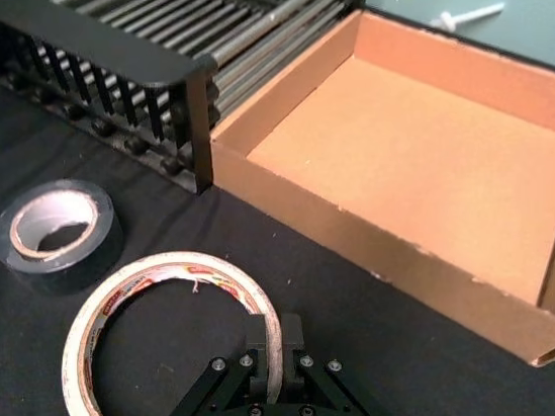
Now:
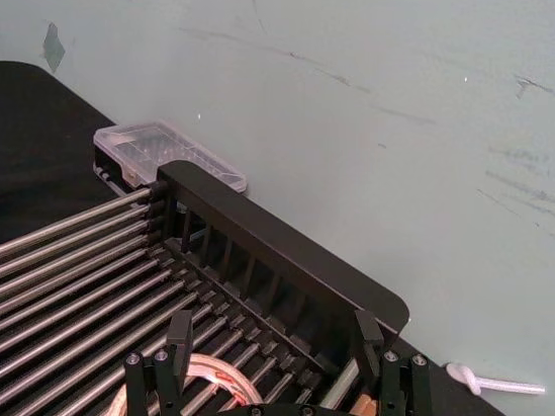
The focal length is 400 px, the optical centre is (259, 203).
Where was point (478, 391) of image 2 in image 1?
[453, 28]
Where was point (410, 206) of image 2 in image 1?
out of view
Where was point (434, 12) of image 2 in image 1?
out of view
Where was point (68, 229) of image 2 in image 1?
out of view
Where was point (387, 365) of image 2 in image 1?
on the gripper
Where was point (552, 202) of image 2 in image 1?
out of view
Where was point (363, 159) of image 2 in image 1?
out of view
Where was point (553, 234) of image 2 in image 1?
out of view
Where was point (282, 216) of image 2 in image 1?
out of view
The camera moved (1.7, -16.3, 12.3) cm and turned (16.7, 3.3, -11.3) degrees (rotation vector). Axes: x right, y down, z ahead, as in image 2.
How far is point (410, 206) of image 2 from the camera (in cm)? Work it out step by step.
In image 1: out of view, so can't triangulate
Depth ≈ 31.2 cm
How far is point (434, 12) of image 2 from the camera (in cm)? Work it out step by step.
In image 1: out of view, so can't triangulate
Depth ≈ 26.0 cm
